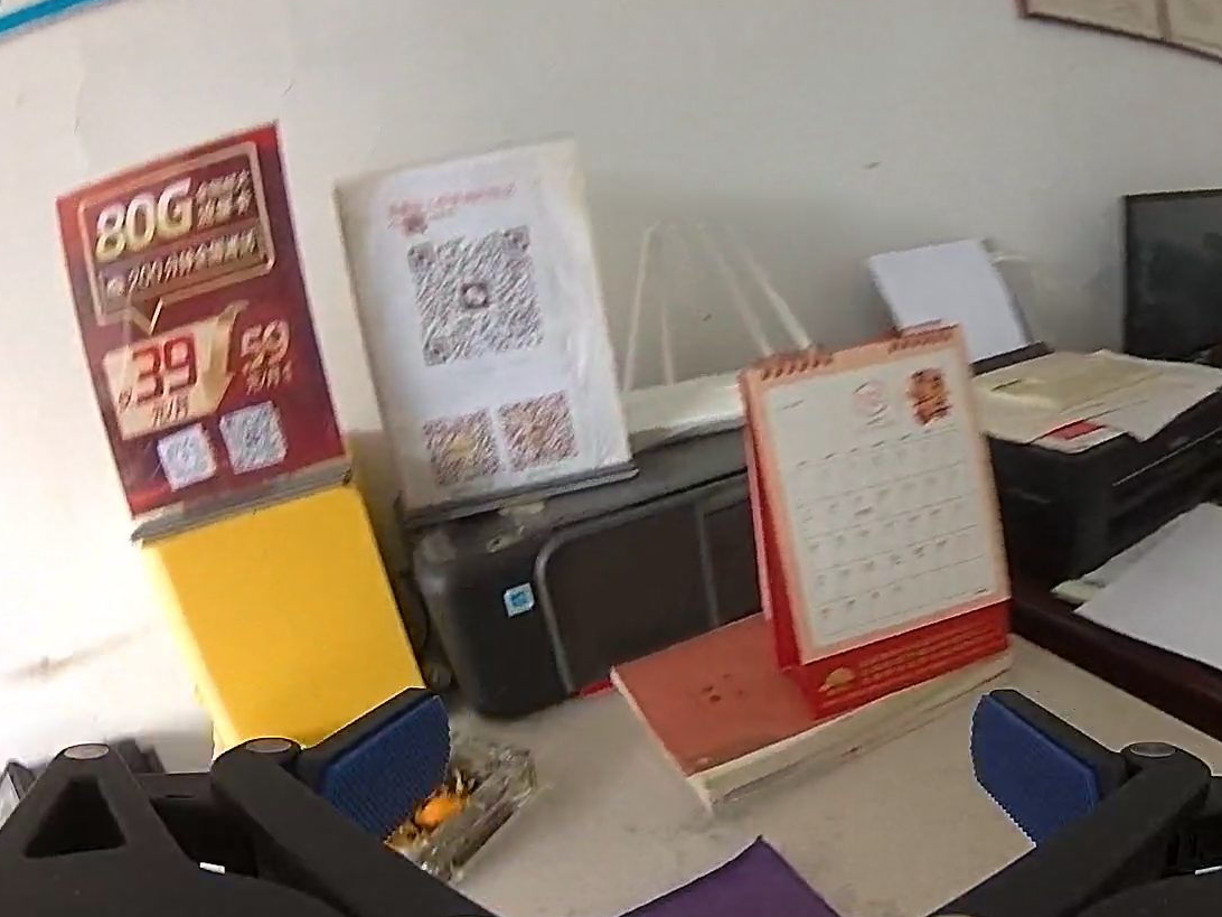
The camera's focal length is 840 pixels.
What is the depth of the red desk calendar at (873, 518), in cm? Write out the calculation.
Actual span ≈ 24.4 cm
Opposite edges: (845, 349), (902, 687)
Span in the image = √((902 - 845)² + (687 - 349)²) = 343 px
Depth = focal length · actual span / span in the image = 840 · 24.4 / 343 = 59.8 cm
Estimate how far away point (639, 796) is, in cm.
57.2
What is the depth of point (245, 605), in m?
0.599
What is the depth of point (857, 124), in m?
1.015
